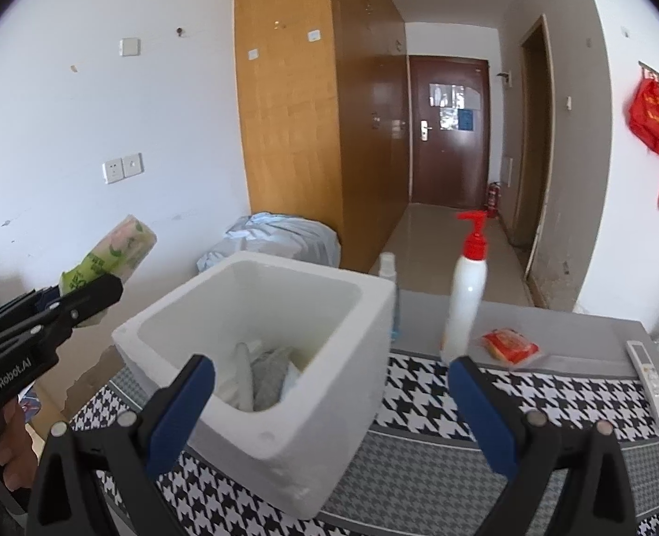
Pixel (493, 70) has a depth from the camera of 8.0 ft.
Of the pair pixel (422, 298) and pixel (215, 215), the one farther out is pixel (215, 215).
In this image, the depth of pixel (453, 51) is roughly 8.3 ft.
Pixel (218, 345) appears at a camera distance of 0.9 ft.
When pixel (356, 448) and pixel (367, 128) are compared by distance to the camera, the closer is pixel (356, 448).
